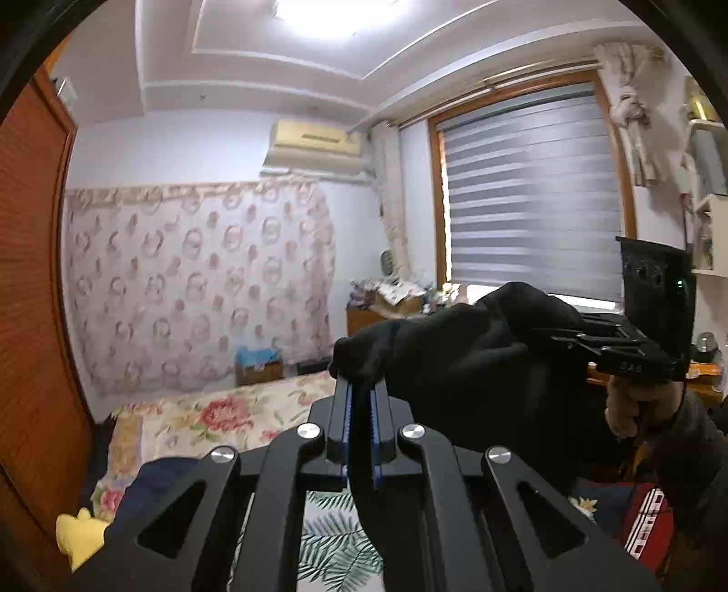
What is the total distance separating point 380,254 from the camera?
264.1 centimetres

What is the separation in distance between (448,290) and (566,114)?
155.8cm

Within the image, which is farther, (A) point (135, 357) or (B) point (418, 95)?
(B) point (418, 95)

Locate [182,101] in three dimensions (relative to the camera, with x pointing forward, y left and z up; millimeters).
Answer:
(1338, 1332, 1488)

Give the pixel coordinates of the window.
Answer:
[533, 191]

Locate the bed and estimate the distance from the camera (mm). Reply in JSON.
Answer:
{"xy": [219, 419], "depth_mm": 1092}

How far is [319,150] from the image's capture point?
1.999 m

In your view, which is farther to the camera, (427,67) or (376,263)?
(376,263)

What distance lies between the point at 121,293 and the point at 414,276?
2290mm

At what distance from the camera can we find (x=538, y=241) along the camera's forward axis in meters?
1.490

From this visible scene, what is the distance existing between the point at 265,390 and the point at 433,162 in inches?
79.04

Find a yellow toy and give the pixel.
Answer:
[78, 533]

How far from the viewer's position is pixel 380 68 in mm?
1439

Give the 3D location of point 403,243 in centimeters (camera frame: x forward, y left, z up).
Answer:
(230.8, -34.9, 49.6)

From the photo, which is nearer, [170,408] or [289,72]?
[170,408]

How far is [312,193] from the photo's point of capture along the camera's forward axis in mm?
2166

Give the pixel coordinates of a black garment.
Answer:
(455, 364)

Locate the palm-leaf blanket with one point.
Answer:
(337, 547)

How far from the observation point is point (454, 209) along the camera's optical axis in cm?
198.2

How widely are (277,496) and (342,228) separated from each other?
243.1cm

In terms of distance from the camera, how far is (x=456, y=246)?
6.634 feet

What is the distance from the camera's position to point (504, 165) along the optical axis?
1.567 meters
